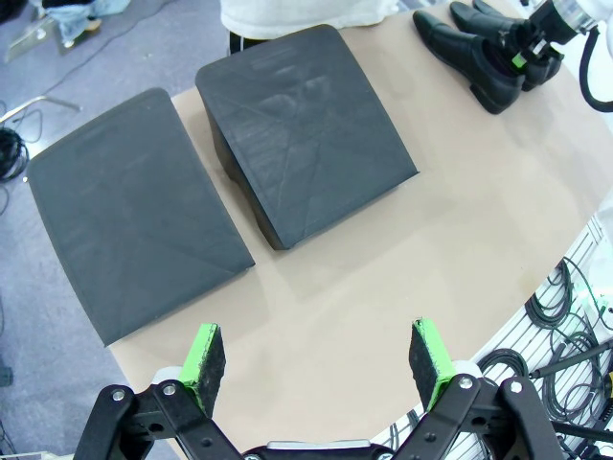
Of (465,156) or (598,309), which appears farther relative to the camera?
(598,309)

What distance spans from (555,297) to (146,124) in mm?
876

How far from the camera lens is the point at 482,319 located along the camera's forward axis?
47.6cm

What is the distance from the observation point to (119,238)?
14.11 inches

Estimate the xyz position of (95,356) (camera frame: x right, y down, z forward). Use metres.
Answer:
(-0.848, 0.498, 1.151)

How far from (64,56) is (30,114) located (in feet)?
1.398

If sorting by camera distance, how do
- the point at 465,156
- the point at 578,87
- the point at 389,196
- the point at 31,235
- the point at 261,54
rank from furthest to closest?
the point at 31,235 → the point at 578,87 → the point at 465,156 → the point at 389,196 → the point at 261,54

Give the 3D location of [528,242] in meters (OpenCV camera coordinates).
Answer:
(0.390, 0.017, 0.519)

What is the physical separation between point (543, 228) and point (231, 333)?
56.0cm

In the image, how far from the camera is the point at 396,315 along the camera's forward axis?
463 millimetres

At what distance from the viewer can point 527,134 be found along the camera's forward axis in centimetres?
57.9

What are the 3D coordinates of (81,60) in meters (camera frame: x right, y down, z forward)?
(-1.273, -0.980, 1.497)

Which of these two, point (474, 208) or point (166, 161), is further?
point (474, 208)

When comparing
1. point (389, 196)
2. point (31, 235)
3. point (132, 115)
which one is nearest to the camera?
point (132, 115)

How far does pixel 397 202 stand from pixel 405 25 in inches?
15.86

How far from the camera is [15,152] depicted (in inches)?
50.28

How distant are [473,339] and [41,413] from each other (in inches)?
65.23

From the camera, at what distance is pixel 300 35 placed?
0.416 m

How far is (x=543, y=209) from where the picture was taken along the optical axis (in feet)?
1.774

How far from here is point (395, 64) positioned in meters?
0.571

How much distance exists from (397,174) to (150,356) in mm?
411

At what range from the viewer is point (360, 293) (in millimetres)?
465
